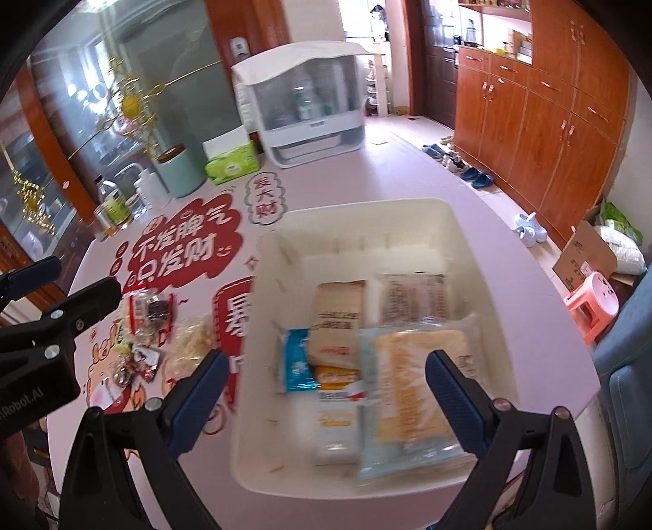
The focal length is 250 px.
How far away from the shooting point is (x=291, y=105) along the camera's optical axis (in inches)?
17.47

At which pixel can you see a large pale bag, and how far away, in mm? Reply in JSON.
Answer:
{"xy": [412, 387], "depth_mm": 177}

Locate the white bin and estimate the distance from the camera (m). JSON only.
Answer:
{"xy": [367, 216], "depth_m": 0.317}

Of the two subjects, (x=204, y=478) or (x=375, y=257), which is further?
(x=375, y=257)

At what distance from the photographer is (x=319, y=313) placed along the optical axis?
0.949ft

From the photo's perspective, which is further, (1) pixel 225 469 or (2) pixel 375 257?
(2) pixel 375 257

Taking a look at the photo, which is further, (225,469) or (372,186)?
(372,186)

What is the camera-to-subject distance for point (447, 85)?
1.855 metres

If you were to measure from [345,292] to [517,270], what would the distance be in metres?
0.276

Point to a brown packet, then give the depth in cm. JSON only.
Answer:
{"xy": [338, 310], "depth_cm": 29.2}

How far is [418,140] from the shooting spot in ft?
6.743

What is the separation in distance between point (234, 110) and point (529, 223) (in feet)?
5.556

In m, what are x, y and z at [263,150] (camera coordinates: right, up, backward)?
(-0.186, 0.378, -0.638)

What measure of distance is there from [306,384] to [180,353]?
177 millimetres

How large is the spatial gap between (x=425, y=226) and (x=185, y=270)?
1.364 ft

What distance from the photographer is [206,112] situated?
52.9cm

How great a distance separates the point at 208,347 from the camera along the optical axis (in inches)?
11.90

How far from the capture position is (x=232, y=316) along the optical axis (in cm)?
33.8

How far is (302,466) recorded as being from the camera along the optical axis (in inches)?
8.09

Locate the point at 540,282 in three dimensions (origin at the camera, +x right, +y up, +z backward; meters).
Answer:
(0.338, -0.003, -0.286)

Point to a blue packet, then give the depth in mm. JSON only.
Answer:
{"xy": [298, 361], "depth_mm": 264}
